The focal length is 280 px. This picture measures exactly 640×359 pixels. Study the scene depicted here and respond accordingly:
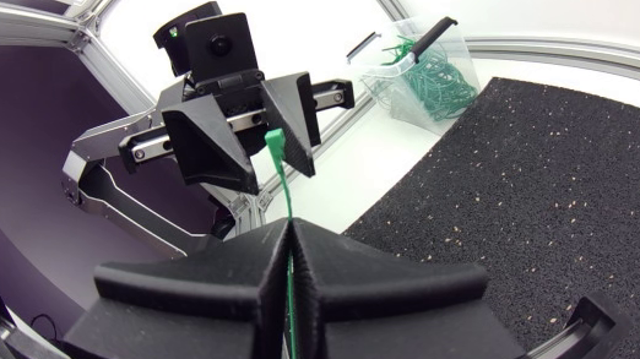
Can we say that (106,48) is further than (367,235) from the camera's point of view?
Yes

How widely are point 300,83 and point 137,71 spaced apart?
2.305 ft

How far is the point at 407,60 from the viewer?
1.244ft

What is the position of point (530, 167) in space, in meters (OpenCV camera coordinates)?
(0.281, -0.007, 0.294)

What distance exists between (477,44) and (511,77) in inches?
5.86

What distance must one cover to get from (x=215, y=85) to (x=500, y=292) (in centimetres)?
32.4

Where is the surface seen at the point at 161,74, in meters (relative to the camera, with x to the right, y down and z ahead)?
(-0.433, -0.283, 0.635)

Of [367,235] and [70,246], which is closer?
[367,235]

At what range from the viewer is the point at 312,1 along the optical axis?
2.181 feet

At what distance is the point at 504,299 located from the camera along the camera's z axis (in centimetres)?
22.3

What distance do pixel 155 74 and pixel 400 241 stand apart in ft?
2.369

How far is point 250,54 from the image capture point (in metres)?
0.174

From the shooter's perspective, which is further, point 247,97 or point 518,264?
point 518,264

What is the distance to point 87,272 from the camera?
1021 millimetres

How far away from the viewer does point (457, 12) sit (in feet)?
1.779

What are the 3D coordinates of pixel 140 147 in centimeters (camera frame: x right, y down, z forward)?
(-11.1, -1.8, 14.6)

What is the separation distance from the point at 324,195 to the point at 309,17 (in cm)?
48.7

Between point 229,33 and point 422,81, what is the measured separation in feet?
1.175

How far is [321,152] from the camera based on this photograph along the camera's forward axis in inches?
31.19

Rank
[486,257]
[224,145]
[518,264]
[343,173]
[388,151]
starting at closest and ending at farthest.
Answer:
[224,145] < [518,264] < [486,257] < [388,151] < [343,173]

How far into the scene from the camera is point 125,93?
1.952 feet

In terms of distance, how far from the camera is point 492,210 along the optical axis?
1.002 feet

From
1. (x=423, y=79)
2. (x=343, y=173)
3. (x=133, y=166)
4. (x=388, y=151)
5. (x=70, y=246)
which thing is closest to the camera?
(x=133, y=166)
